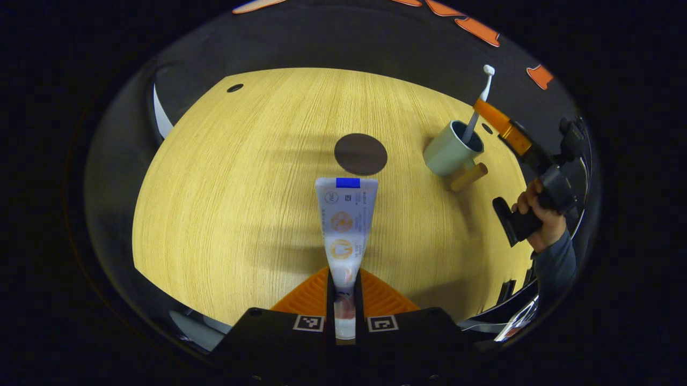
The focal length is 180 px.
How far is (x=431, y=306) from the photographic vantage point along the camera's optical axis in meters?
0.215

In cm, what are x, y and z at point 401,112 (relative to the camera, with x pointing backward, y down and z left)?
(-38.2, -25.0, -15.3)

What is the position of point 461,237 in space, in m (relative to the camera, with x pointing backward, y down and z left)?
(-0.273, 0.092, -0.235)

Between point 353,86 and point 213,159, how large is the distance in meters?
0.429

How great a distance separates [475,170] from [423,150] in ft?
0.462

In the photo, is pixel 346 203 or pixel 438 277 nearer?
pixel 346 203

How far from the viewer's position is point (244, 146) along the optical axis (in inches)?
11.42

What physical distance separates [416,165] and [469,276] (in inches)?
11.48

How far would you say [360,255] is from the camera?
120mm

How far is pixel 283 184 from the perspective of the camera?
10.68 inches

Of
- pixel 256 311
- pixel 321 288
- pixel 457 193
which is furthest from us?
pixel 457 193

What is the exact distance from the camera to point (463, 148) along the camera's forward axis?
0.233 m

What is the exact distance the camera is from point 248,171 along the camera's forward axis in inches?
10.73

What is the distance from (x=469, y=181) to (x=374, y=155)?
18.9cm

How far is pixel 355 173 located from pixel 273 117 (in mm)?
239

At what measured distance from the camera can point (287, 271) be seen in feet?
0.728

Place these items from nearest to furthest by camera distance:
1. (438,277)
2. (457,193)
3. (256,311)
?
1. (256,311)
2. (438,277)
3. (457,193)

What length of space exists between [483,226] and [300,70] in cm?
74.3

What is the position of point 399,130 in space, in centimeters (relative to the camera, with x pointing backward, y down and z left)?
(-35.3, -17.3, -12.9)

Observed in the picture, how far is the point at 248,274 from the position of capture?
21.0 cm

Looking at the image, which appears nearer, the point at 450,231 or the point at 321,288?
the point at 321,288

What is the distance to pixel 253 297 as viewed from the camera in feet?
0.643
